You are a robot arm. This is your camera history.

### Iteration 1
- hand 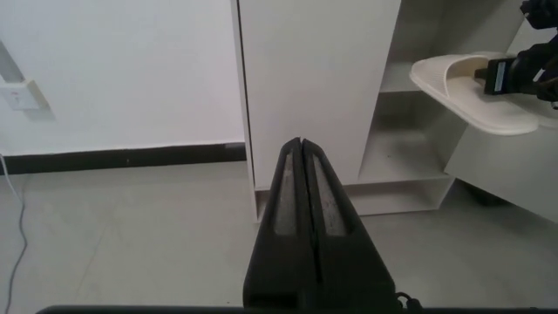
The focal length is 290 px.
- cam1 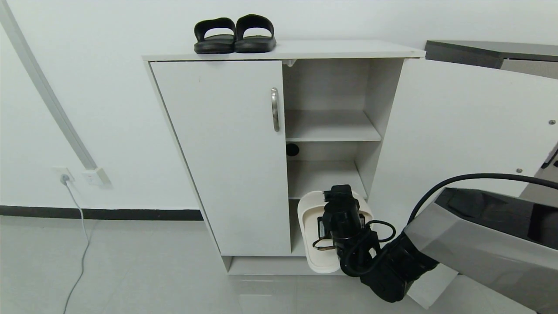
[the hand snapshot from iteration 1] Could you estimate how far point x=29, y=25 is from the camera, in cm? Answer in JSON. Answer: {"result_cm": 56.1}

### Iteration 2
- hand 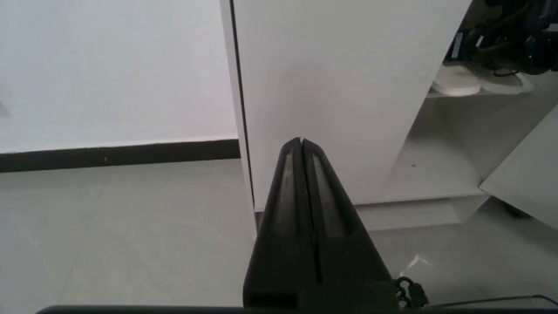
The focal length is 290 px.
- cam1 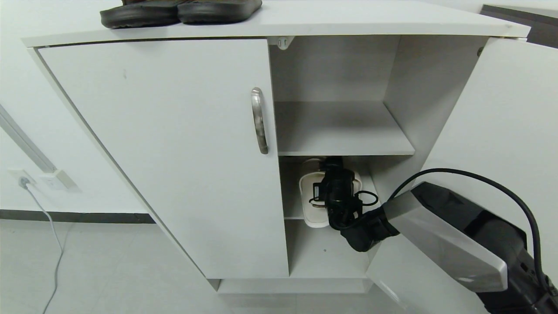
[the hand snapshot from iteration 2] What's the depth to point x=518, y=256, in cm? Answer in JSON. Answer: {"result_cm": 56.8}
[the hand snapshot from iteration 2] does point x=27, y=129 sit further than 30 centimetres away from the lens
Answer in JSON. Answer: {"result": true}
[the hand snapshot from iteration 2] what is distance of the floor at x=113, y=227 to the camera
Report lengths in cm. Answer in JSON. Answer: {"result_cm": 58.2}
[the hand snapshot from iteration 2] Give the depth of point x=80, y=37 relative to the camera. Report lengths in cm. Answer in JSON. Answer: {"result_cm": 47.0}
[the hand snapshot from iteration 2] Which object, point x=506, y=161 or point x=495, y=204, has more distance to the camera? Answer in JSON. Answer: {"result": "point x=495, y=204"}
